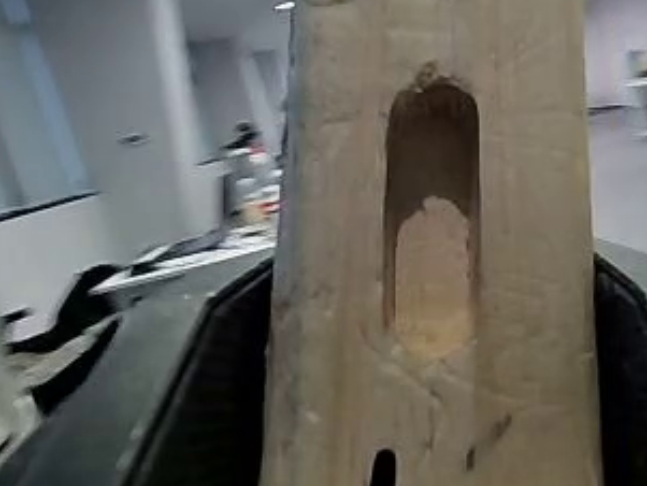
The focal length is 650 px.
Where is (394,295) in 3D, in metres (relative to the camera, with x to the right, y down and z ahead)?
(0.008, 0.006, 0.075)

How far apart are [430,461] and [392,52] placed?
1.85 inches

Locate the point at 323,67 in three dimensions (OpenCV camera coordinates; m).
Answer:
(0.000, -0.021, 0.078)

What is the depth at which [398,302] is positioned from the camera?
0.075 m

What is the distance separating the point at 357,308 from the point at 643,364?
3.0 cm

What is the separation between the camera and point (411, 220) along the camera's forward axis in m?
0.077

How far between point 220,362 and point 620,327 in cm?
4.2

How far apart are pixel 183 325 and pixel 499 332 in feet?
0.109

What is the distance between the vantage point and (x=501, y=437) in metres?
0.069

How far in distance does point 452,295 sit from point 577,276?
14mm

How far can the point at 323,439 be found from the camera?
70mm

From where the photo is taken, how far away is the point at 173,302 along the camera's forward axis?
0.073 meters

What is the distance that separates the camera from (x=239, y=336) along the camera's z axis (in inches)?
2.88

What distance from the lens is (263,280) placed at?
0.256 ft

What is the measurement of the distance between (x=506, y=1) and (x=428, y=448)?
53mm

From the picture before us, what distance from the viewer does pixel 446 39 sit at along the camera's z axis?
0.077 meters

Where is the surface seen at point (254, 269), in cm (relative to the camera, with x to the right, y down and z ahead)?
(-0.8, 0.3, 7.9)

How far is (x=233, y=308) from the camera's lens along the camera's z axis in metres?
0.072
